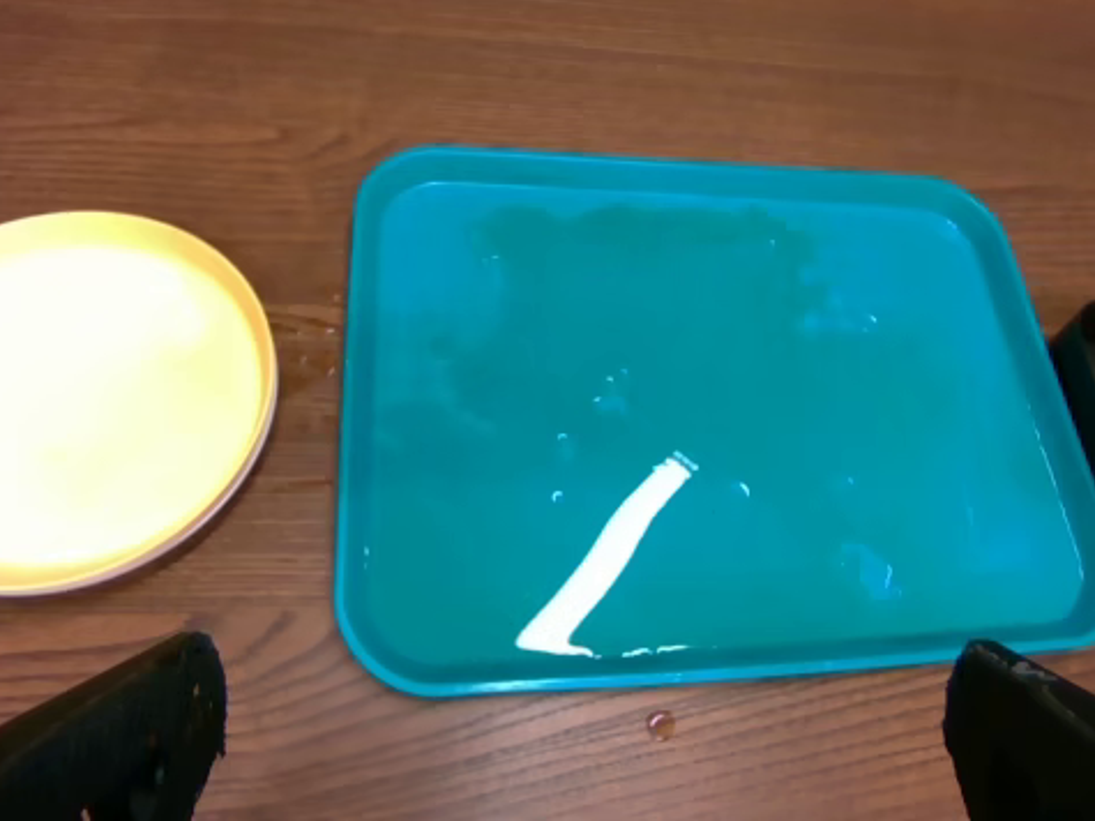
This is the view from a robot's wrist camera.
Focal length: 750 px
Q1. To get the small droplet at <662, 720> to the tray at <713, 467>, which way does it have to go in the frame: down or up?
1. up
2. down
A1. 1. up

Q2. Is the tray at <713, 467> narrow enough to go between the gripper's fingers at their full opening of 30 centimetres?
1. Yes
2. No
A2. 2. No

